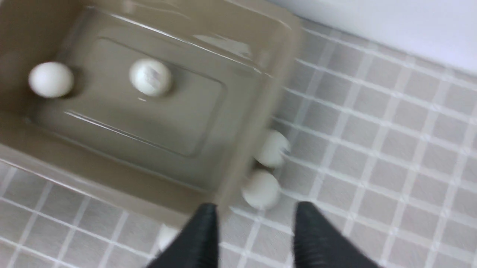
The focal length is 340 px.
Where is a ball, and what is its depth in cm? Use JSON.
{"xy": [50, 78], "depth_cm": 36.9}
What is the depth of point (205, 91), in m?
0.402
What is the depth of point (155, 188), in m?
0.349
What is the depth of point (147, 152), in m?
0.391
